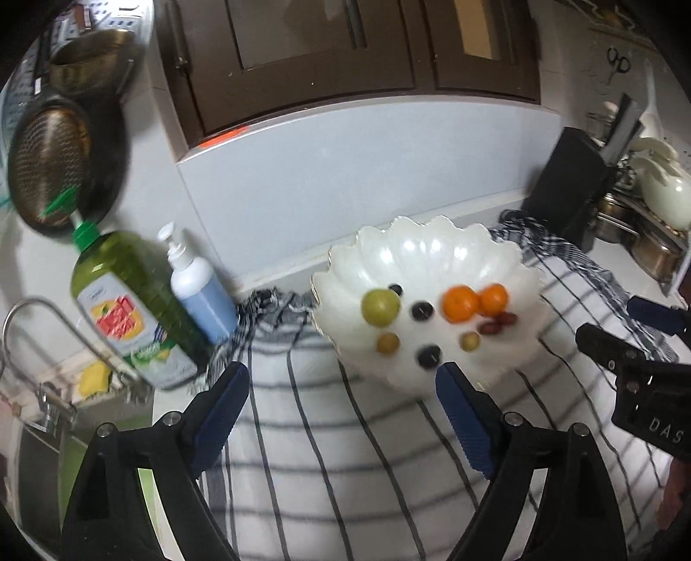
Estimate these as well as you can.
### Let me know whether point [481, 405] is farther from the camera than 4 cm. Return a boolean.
true

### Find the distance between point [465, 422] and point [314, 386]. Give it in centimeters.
approx. 23.2 cm

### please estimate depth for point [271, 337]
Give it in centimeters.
approx. 33.9 cm

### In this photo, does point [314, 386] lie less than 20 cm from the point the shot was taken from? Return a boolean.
false

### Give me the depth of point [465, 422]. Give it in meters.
approx. 0.076 m

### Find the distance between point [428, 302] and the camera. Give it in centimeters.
approx. 31.0 cm

